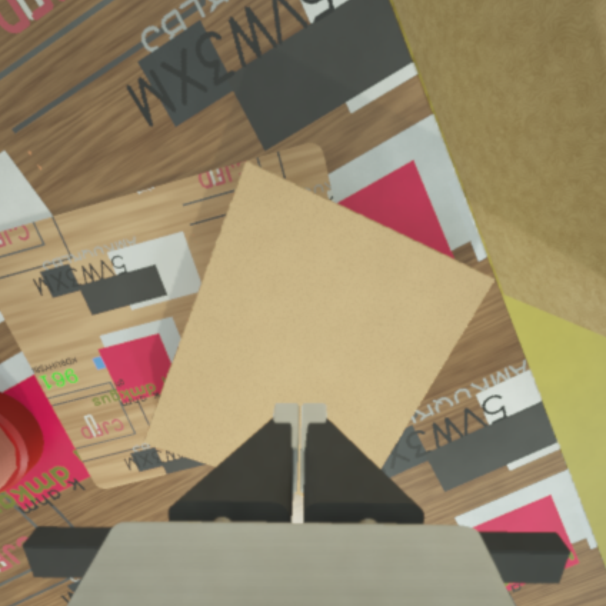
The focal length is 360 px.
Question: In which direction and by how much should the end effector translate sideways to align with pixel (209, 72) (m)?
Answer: Left by 0.060 m

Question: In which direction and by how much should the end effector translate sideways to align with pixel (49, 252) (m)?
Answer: Left by 0.182 m

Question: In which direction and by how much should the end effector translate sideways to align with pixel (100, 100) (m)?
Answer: Left by 0.131 m

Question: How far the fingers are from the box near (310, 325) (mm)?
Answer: 106 mm

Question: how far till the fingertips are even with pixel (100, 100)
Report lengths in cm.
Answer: 14.6 cm

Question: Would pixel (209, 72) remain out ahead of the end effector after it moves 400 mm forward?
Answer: No

